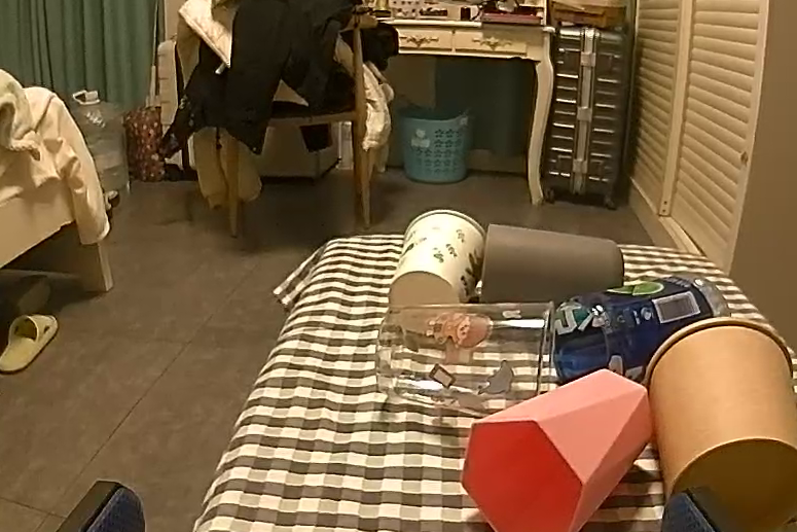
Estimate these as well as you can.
**Question:** If I want to set a napkin beside the grey cup @ x=551, y=263 on the side away from the wardrobe @ x=732, y=15, which side of the grey cup @ x=551, y=263 is that in the image, left or right?
**Answer:** Left.

**Question:** In a per-half count of items, which half's total, left or right, does the brown paper cup @ x=732, y=417 not add to?
**Answer:** Left.

**Question:** Setting something down next to the pink faceted cup @ x=551, y=464 but not between the pink faceted cup @ x=551, y=464 and the wardrobe @ x=732, y=15, which side of the pink faceted cup @ x=551, y=464 should it go, left or right?
**Answer:** Left.

